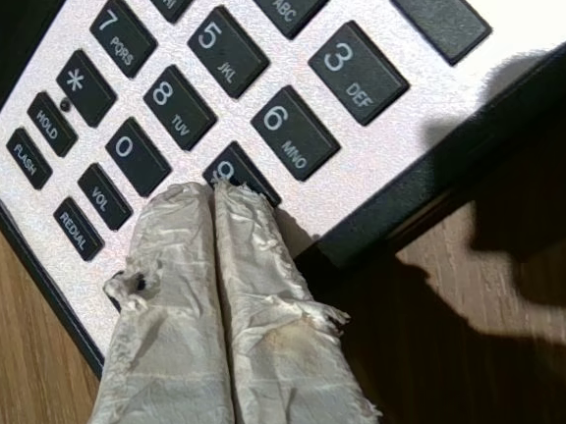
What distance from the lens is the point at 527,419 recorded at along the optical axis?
149 mm

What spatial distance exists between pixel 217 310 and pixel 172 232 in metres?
0.019

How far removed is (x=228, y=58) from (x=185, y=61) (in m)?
0.011

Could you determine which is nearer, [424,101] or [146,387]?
[146,387]

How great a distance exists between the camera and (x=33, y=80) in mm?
145

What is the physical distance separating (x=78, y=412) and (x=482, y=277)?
13.1cm

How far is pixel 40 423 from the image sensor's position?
203mm

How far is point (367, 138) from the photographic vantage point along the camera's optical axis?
0.364 ft

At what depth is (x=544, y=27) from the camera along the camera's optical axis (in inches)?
3.87

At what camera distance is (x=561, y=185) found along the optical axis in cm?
14.1

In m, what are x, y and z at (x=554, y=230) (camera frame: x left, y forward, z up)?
(-0.054, 0.142, -0.004)

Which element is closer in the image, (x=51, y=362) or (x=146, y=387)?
(x=146, y=387)

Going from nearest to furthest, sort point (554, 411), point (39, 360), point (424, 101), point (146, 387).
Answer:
1. point (146, 387)
2. point (424, 101)
3. point (554, 411)
4. point (39, 360)

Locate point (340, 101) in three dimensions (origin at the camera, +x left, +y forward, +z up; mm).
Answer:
(-9, 111, 18)

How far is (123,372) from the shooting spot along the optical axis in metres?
0.078

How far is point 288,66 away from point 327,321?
48 millimetres

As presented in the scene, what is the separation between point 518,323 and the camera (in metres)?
0.147

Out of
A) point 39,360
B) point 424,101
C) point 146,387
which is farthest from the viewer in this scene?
point 39,360

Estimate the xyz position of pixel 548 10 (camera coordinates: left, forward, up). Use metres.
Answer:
(-0.036, 0.098, 0.028)

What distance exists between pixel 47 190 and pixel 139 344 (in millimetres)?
82

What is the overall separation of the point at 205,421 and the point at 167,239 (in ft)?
0.122

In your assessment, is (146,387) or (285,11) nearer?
(146,387)

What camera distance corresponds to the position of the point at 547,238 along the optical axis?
0.143m
